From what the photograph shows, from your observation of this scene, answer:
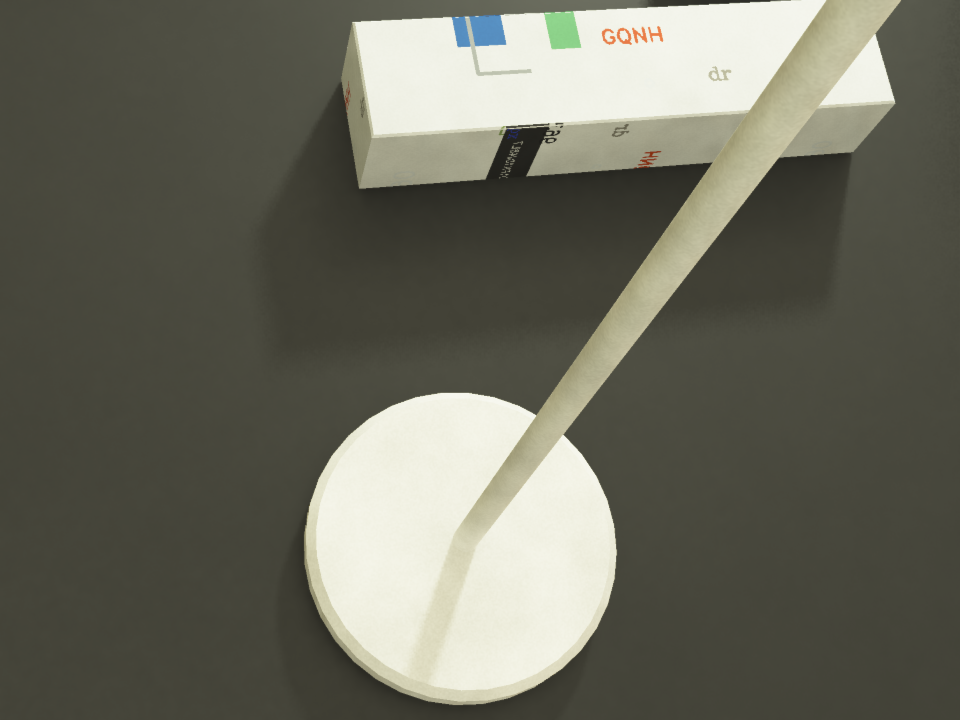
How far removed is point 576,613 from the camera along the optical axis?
1.612ft

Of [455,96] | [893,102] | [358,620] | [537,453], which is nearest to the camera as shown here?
[537,453]

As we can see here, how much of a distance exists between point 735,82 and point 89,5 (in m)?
0.232

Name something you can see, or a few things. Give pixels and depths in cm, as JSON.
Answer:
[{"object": "box", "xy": [582, 90], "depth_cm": 53.0}]

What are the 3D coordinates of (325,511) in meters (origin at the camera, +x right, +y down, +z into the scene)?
(-0.049, 0.048, 0.488)

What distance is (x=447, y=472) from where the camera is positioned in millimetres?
500

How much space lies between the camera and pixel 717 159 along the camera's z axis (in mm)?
254

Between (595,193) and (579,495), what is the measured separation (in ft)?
0.394

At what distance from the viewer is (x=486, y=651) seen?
48.2 cm

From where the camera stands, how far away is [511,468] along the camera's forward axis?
410mm

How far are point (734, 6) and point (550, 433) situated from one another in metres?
0.242

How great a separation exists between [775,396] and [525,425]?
9.8 centimetres

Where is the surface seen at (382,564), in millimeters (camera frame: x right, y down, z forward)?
(-31, 65, 485)

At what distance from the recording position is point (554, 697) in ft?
1.623

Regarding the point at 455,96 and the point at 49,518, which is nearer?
the point at 49,518

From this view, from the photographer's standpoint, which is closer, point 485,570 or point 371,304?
point 485,570

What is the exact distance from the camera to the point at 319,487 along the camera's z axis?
0.492 m

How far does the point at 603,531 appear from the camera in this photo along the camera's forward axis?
503 mm
